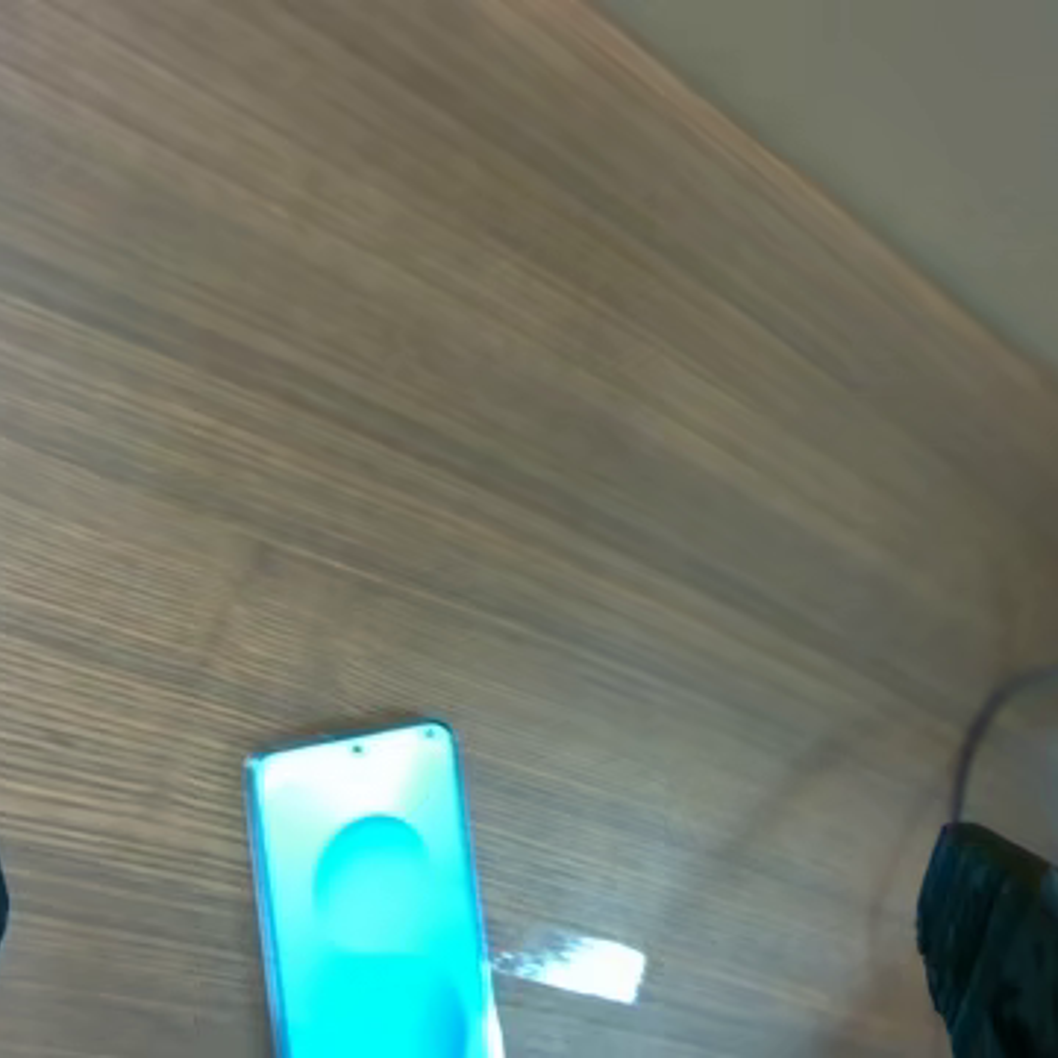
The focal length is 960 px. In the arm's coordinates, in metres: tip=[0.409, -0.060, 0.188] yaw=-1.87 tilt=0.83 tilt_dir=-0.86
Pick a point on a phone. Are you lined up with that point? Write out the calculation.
Phone: at (368, 897)
Spot straight below the gripper: (105, 786)
Gap right in the picture ~ 0.077 m
Gap up in the picture ~ -0.034 m
Picture right, in the arm's axes = (cos(yaw), sin(yaw)) = (cos(-1.87), sin(-1.87)) = (-0.295, -0.956)
Picture up, in the arm's axes = (-sin(yaw), cos(yaw)) = (0.956, -0.295)
Move = gap right * picture right + gap up * picture up = 0.077 * (-0.295, -0.956) + (-0.034) * (0.956, -0.295) = (-0.055, -0.064) m
New position = tip + move = (0.409, -0.060) + (-0.055, -0.064) = (0.354, -0.124) m
Distance to move = sqrt((-0.055)**2 + (-0.064)**2) = 0.084 m
Lined up (within 0.02 m)? 0.084 >= 0.02, so no
